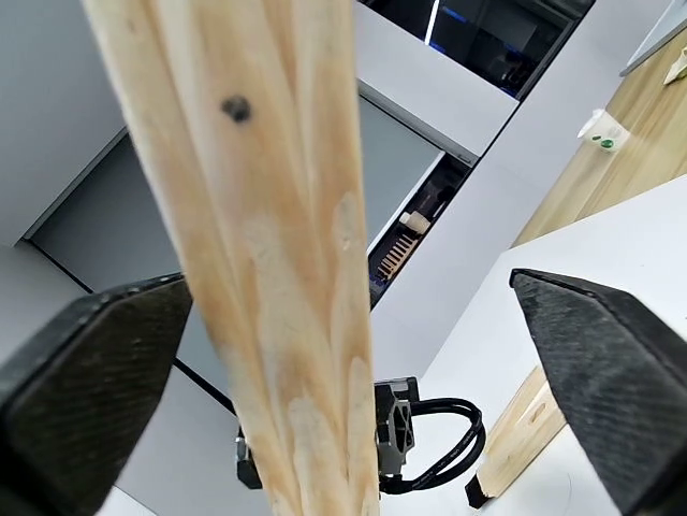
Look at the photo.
Query: In the actual world, the surface at (605, 433) is how far from the surface at (551, 325)?
Result: 0.026 metres.
Query: I need the actual distance from the surface at (637, 324) to the surface at (654, 331), not the on-screen one.
Result: 0.003 metres.
Query: How far does the surface at (566, 299) lie from the point of view of this shot?
Result: 0.073 metres.
Query: From where this photo was taken, how far away is the surface at (637, 324)?
Result: 0.057 metres.
Query: what's the real distance the surface at (178, 321) to the surface at (566, 299)
Result: 0.092 metres.
